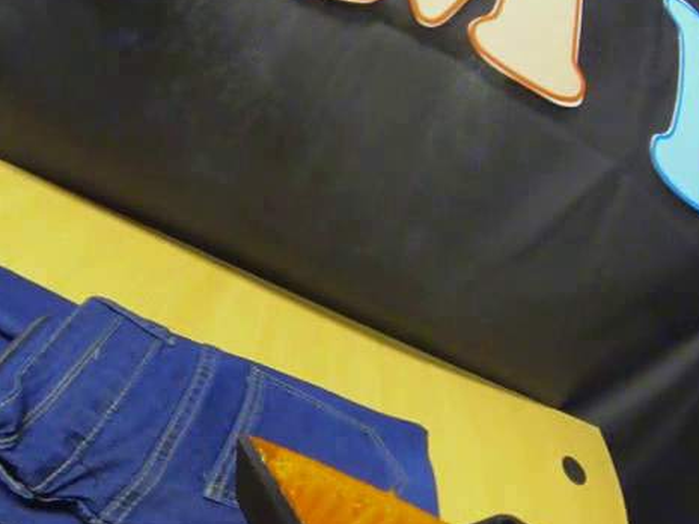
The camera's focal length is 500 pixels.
[request] Could you work out the distance between the black cloth wall at [208, 112] and the point at [219, 490]? Report lengths in millimeters. Digits only.
[reply] 379
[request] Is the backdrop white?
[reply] No, it's black.
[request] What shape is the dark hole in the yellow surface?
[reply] The dark hole is round, looking oval at this angle.
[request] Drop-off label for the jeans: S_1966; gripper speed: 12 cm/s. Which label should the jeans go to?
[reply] The jeans should go to S_1966.
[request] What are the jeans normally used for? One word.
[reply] Wearing
